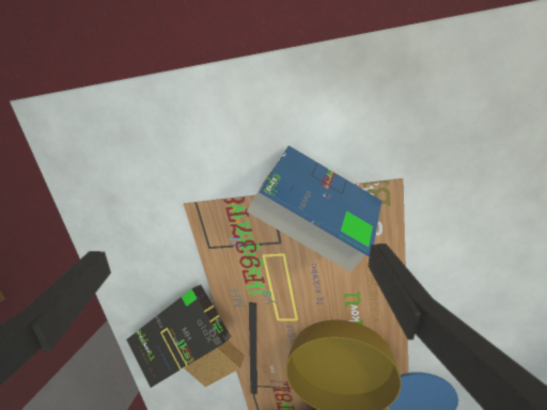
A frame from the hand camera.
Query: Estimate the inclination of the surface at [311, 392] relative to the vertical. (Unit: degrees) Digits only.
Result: 7
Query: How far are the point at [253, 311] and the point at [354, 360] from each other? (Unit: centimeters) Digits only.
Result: 15.3
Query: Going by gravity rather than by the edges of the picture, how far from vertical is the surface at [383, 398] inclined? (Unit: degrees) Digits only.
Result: 4
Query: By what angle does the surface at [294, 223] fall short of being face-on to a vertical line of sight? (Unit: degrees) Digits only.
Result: 0
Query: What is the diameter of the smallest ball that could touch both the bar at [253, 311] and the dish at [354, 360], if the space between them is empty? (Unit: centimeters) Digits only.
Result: 5.0
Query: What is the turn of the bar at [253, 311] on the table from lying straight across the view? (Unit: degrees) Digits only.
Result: 89
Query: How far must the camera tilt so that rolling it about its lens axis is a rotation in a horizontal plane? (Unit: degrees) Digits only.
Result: 25
